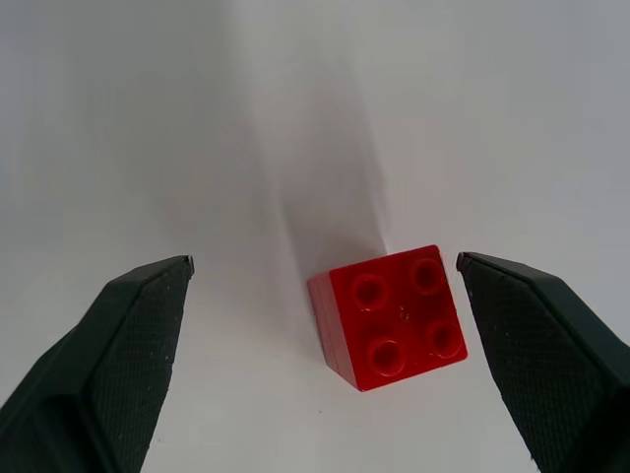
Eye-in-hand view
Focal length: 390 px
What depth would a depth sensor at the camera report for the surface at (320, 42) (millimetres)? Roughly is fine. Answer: 148
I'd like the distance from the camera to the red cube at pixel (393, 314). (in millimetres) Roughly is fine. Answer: 101
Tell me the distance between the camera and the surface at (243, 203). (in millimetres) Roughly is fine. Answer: 130
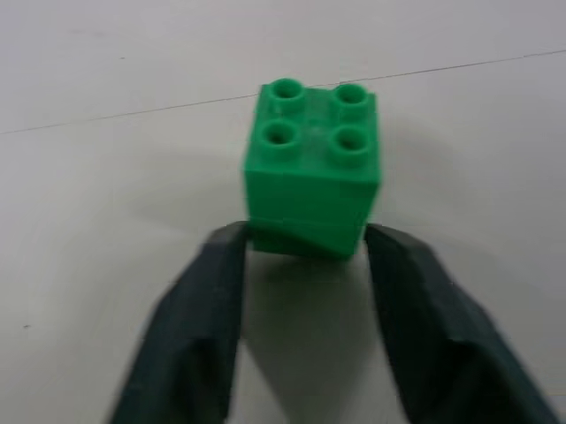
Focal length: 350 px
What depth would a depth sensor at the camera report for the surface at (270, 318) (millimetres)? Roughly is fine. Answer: 93
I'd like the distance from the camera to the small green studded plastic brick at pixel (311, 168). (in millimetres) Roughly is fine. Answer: 80
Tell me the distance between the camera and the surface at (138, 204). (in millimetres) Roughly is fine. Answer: 116
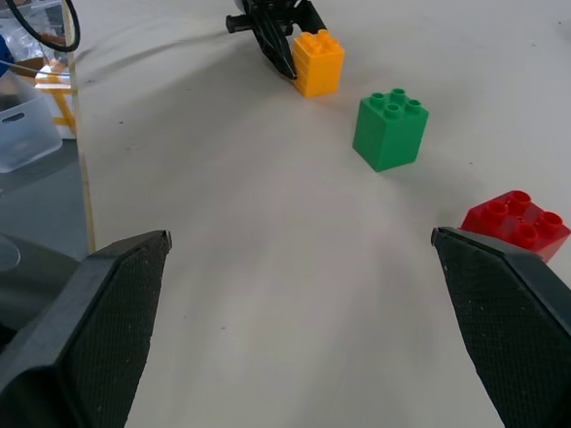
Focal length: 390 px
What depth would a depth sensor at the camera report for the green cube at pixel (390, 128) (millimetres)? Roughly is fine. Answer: 226
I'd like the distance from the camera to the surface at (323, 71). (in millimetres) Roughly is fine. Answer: 297
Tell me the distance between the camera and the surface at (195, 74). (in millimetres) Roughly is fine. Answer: 335
